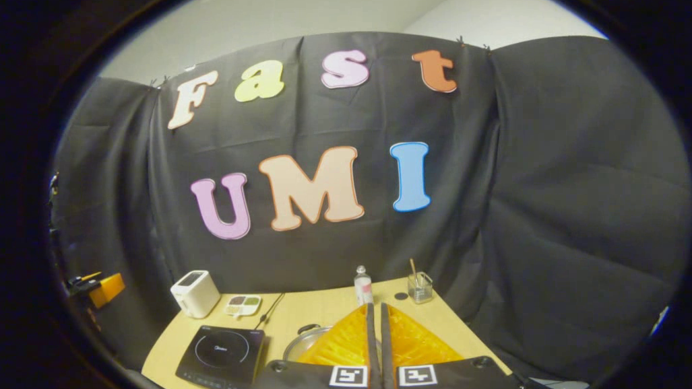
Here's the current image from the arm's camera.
Query: is the small bottle at 363,286 closer than 1000 mm to the camera
Reply YES or NO.
Result: YES.
Query: Please tell me whether the point at 449,311 or the steel pot at 299,343 is farther from the camera.
Result: The point at 449,311.
Query: What's the distance from my viewpoint to the point at 302,103? A rough figure will do.
Result: About 808 mm.
Query: Depth reading at the point at 519,307? A rough figure will do.
Result: About 580 mm.
Query: Depth of the point at 315,127 from the viewer? A rough figure will do.
Result: About 818 mm.
Query: What depth would a depth sensor at the camera report for the point at 362,147? A rough figure will do.
Result: About 837 mm.
